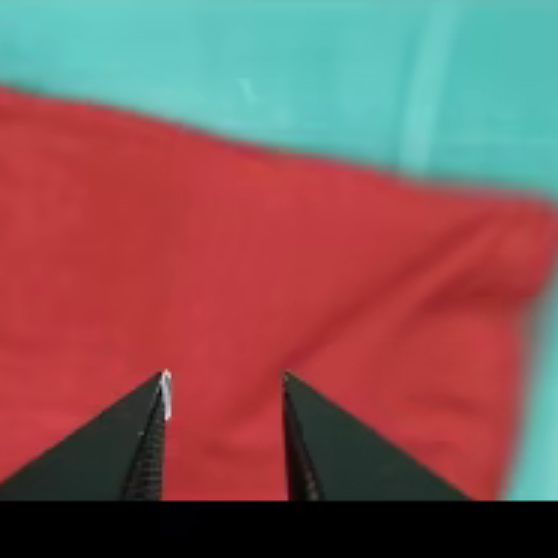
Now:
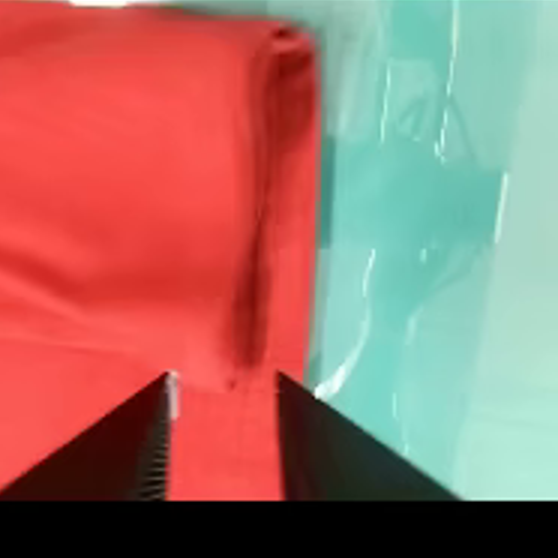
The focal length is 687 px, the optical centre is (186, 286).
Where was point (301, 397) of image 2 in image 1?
on the gripper
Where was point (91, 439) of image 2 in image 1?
on the gripper
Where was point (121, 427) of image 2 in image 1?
on the gripper
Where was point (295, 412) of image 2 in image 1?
on the gripper
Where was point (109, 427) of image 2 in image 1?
on the gripper
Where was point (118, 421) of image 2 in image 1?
on the gripper
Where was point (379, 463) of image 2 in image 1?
on the gripper
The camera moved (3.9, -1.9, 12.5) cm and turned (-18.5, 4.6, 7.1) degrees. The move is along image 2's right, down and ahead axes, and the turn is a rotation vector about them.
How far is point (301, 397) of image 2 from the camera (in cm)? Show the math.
Match in image 1: it moves with the camera, so can't triangulate
Depth by eye ≈ 15.2 cm
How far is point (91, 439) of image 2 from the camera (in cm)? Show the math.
Match in image 1: it moves with the camera, so can't triangulate
Depth by eye ≈ 12.7 cm
